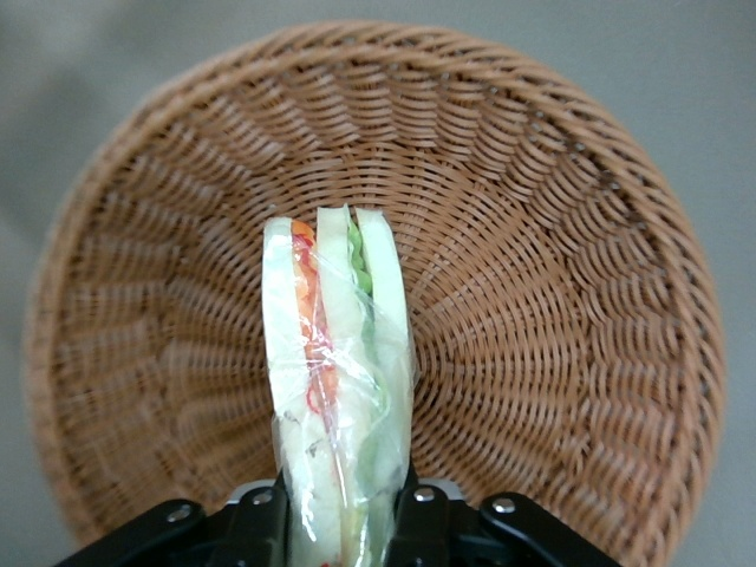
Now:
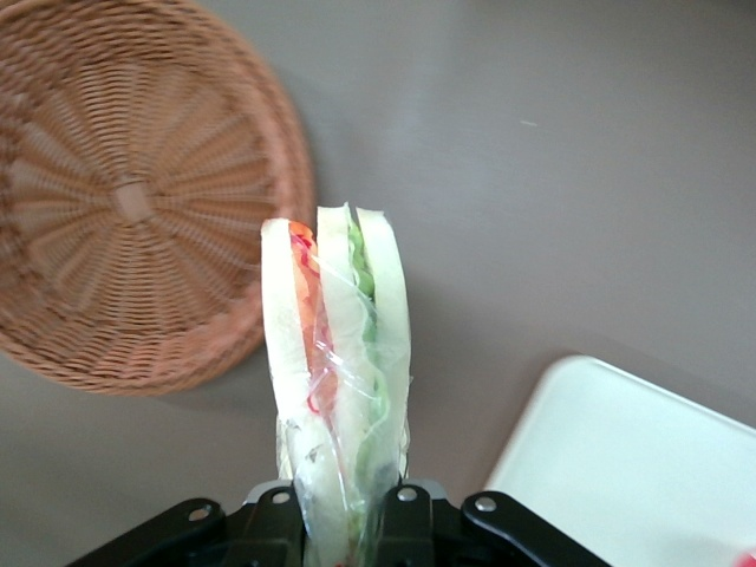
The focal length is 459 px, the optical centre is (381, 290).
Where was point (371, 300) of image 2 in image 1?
moved
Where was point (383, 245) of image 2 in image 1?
moved
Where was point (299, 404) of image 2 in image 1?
moved
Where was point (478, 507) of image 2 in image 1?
on the gripper
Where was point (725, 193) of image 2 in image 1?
out of view
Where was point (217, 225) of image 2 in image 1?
[463, 447]
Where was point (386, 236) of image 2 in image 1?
moved
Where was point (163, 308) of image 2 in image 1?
hidden
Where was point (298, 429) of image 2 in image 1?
moved
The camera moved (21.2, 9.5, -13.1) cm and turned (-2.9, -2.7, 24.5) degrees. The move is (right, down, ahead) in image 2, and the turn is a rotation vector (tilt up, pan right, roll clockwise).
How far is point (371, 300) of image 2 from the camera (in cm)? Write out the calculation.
In image 1: it moved, so can't triangulate
Depth: about 13.3 cm
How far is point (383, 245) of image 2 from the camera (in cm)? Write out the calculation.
In image 1: it moved, so can't triangulate
Depth: about 14.4 cm
